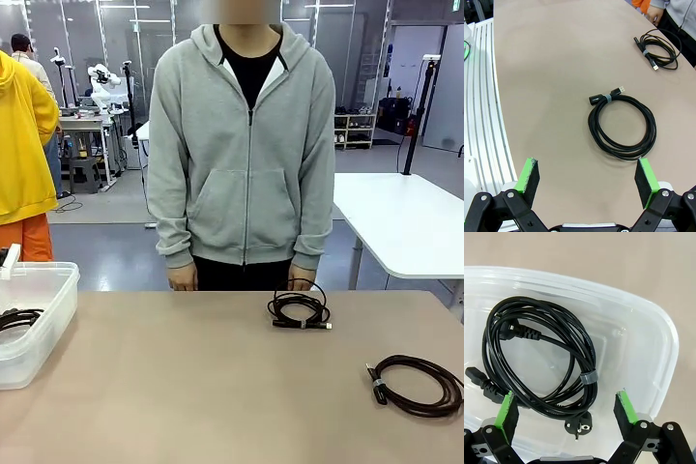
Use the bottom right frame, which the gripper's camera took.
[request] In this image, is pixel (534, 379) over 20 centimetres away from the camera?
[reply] yes
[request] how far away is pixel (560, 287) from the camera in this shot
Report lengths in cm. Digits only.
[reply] 12.6
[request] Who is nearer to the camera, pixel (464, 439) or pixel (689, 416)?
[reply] pixel (464, 439)
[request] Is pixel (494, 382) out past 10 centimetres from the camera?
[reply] yes
